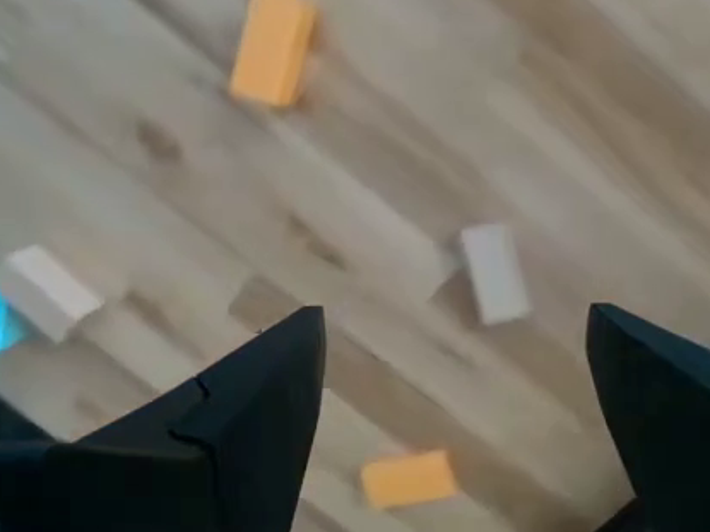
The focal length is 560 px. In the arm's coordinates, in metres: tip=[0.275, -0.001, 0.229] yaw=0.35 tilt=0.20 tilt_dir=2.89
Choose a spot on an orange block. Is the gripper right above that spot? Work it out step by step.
Orange block: pixel (271, 45)
Spot straight below the gripper: (493, 167)
Error right in the image ≈ -0.123 m
Error up in the image ≈ 0.071 m
Image right, in the arm's axes = (cos(yaw), sin(yaw)) = (cos(0.35), sin(0.35)) = (0.939, 0.343)
Image up, in the arm's axes = (-sin(yaw), cos(yaw)) = (-0.343, 0.939)
Move = error right × image right + error up × image up = -0.123 × (0.939, 0.343) + 0.071 × (-0.343, 0.939) = (-0.140, 0.024) m
Target = tip + move = (0.275, -0.001) + (-0.140, 0.024) = (0.135, 0.023) m
Length of the move = √((-0.140)² + 0.024²) = 0.142 m
Lined up (within 0.02 m)? 0.142 ≥ 0.02, so no
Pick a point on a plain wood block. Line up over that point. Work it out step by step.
Plain wood block: pixel (491, 274)
Spot straight below the gripper: (493, 167)
Error right in the image ≈ 0.002 m
Error up in the image ≈ -0.065 m
Image right, in the arm's axes = (cos(yaw), sin(yaw)) = (cos(0.35), sin(0.35)) = (0.939, 0.343)
Image up, in the arm's axes = (-sin(yaw), cos(yaw)) = (-0.343, 0.939)
Move = error right × image right + error up × image up = 0.002 × (0.939, 0.343) + (-0.065) × (-0.343, 0.939) = (0.024, -0.060) m
Target = tip + move = (0.275, -0.001) + (0.024, -0.060) = (0.299, -0.061) m
Length of the move = √(0.024² + (-0.060)²) = 0.065 m
Already lined up (within 0.02 m)? 0.065 ≥ 0.02, so no
